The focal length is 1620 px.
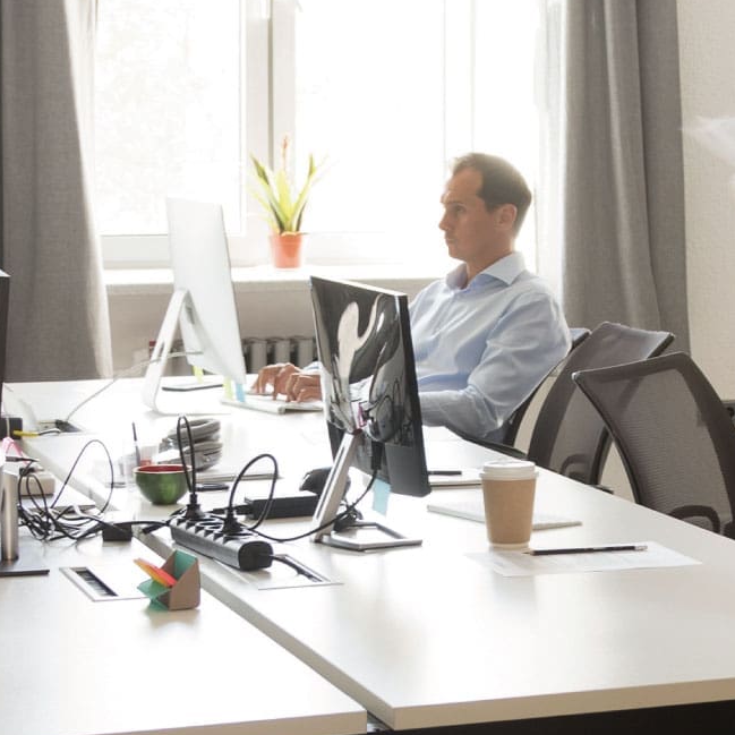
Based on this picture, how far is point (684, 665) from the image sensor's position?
1662 mm

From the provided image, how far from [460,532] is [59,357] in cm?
234

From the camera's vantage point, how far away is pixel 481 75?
5274 millimetres

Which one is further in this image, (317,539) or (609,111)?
(609,111)

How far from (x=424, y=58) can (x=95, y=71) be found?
109 centimetres

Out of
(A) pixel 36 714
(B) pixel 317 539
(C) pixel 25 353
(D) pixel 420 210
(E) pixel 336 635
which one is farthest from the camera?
(D) pixel 420 210

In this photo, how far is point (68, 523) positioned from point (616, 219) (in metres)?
2.85

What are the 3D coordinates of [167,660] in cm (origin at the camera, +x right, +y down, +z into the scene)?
(-21, 31, 169)

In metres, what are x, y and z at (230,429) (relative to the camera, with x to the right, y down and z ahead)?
(-0.28, 0.13, 3.32)

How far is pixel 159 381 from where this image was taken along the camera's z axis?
139 inches

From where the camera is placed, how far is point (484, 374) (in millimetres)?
3558

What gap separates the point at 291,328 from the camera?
194 inches

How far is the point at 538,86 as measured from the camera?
5003mm

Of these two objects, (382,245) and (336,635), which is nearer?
(336,635)

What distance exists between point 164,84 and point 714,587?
3341 millimetres

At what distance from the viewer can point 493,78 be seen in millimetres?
5258

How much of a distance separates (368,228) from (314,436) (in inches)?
83.0

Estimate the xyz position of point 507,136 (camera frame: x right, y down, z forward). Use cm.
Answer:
(45, -75, 525)

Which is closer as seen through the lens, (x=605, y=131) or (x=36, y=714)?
(x=36, y=714)

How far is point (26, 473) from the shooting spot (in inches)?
103

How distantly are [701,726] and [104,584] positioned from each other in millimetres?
795

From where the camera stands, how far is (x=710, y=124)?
3.65 metres

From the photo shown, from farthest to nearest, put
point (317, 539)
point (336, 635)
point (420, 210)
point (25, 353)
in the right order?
point (420, 210)
point (25, 353)
point (317, 539)
point (336, 635)
